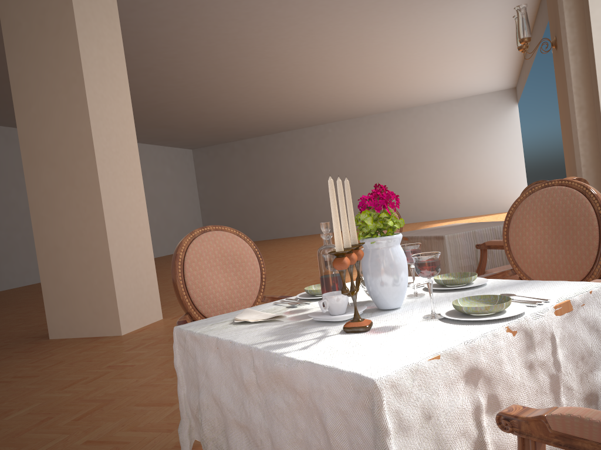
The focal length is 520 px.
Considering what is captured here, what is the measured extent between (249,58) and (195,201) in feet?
37.9

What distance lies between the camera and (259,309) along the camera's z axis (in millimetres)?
1489

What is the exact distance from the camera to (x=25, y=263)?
42.9 ft

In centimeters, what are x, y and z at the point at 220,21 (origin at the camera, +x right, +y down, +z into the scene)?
(-124, -323, 803)

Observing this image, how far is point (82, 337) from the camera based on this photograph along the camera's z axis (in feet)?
16.6

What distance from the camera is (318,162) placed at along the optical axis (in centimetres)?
1936

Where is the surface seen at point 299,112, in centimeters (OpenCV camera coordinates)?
(-3, -372, 1620)

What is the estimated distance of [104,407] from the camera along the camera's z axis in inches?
114

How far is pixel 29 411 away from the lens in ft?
9.84

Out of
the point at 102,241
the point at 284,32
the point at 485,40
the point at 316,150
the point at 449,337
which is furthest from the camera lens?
the point at 316,150

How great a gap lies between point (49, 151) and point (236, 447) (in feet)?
15.3

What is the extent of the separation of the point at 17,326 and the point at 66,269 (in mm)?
1944

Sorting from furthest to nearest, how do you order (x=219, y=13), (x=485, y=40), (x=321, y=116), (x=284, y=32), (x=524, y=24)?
(x=321, y=116), (x=485, y=40), (x=284, y=32), (x=219, y=13), (x=524, y=24)

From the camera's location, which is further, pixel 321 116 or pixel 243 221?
pixel 243 221

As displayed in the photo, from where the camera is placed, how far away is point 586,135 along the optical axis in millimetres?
3673

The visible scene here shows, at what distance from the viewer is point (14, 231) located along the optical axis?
42.2ft

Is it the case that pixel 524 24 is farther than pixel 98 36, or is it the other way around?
pixel 98 36

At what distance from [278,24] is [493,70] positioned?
7.90 meters

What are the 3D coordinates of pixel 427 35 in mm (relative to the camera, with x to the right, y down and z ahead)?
(2469, -3812, 10113)

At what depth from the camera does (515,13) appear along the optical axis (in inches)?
375

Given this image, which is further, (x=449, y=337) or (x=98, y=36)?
(x=98, y=36)

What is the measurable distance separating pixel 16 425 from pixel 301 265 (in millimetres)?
6424

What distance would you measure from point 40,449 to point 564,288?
93.0 inches
